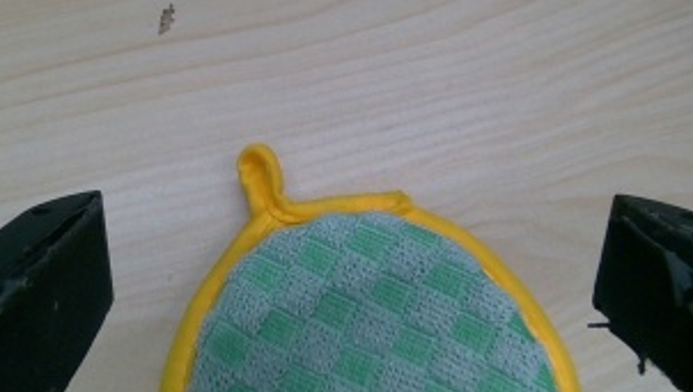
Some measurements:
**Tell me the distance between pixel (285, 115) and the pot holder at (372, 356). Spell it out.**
Ten centimetres.

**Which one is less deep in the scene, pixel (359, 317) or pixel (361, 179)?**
Pixel (359, 317).

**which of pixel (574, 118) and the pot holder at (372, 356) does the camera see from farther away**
Pixel (574, 118).

